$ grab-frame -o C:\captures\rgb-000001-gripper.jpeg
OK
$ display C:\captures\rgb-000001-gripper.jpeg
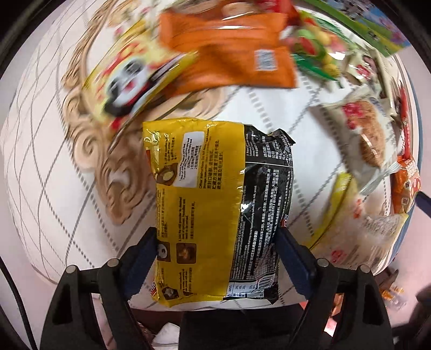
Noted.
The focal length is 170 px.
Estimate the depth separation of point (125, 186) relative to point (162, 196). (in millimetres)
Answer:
23
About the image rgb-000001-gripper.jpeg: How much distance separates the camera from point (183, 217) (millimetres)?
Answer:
91
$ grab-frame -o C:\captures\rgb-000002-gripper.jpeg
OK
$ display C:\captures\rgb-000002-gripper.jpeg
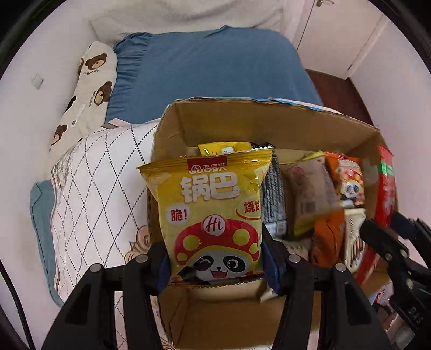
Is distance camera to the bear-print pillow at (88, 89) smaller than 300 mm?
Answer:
No.
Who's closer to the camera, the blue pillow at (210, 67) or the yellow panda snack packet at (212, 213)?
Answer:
yellow panda snack packet
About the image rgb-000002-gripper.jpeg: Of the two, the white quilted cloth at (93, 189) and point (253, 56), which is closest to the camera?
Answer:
white quilted cloth at (93, 189)
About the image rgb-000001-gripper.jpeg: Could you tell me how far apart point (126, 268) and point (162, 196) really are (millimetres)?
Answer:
45
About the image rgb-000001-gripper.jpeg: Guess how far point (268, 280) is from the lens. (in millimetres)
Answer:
97
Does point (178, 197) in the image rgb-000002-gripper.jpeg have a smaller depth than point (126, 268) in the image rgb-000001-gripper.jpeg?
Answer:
No.
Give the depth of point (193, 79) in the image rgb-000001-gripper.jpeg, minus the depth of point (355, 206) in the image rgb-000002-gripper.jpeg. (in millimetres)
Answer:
-107
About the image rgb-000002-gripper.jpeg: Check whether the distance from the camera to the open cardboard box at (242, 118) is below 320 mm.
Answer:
Yes.
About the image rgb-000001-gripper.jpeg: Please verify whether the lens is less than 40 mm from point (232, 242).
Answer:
No.
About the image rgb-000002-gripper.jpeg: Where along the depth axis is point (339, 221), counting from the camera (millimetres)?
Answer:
190
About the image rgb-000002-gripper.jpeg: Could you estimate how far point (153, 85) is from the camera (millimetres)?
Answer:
754
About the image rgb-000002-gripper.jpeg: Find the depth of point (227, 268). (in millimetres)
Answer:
83
